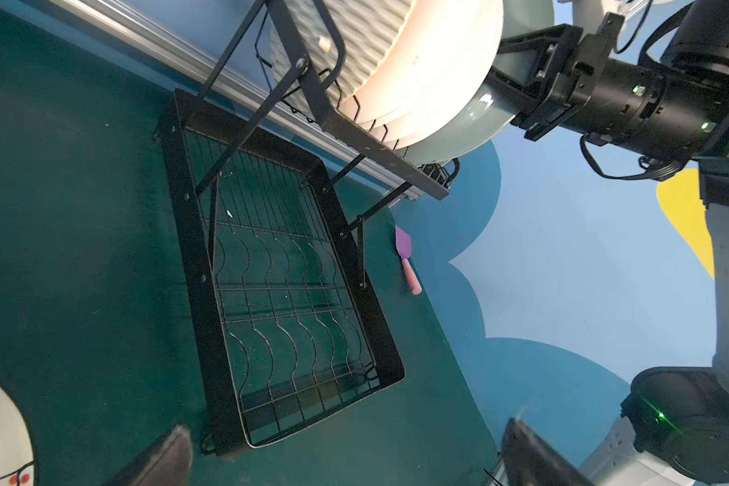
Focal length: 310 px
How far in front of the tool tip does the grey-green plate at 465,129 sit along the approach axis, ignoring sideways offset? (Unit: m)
0.265 m
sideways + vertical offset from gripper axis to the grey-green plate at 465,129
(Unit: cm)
12.4 cm to the right, 5.6 cm up
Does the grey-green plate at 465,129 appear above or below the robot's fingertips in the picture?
above
